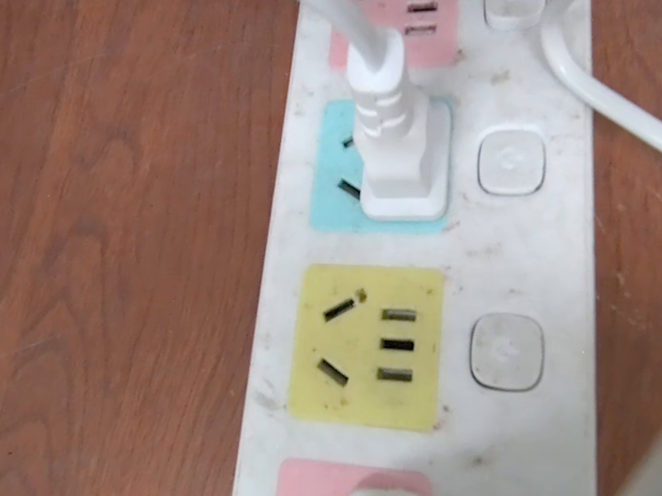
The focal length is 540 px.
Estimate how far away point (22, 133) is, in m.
0.20
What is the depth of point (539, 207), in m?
0.13
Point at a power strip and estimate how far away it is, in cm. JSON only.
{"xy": [420, 370], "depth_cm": 12.0}
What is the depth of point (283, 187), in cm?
13.8
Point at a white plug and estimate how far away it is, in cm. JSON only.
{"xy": [399, 122], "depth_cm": 11.2}
